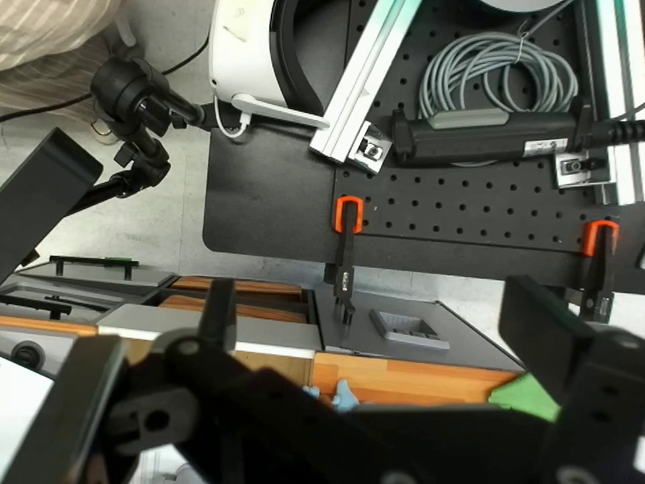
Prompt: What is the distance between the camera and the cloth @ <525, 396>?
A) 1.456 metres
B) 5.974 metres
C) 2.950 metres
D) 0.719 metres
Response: D

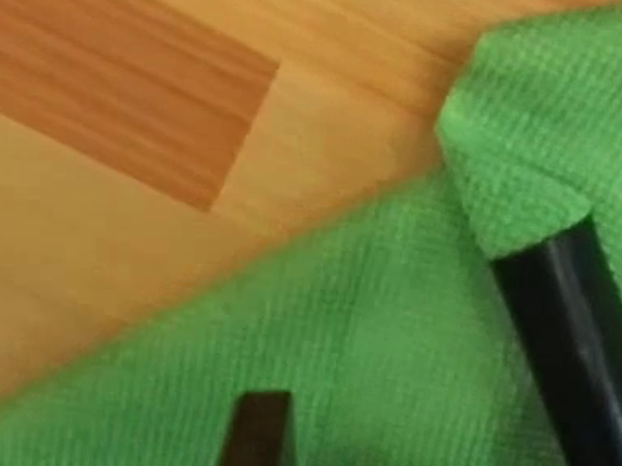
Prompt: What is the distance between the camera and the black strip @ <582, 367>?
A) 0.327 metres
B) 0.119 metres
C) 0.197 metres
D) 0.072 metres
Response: C

